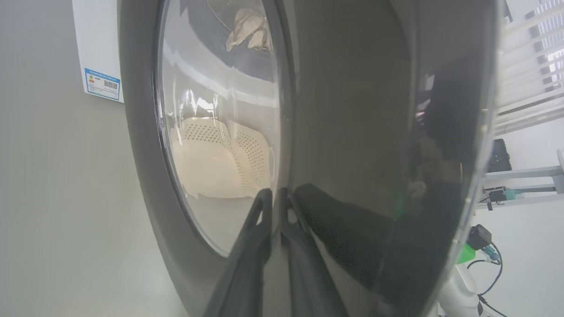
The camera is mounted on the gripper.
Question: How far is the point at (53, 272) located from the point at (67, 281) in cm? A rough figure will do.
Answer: 3cm

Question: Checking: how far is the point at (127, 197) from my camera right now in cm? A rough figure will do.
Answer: 57cm

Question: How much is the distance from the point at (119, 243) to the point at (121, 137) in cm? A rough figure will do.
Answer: 27cm

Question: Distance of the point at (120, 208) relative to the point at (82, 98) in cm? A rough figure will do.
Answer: 27cm

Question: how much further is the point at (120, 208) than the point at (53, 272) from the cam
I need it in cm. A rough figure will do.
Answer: 12cm

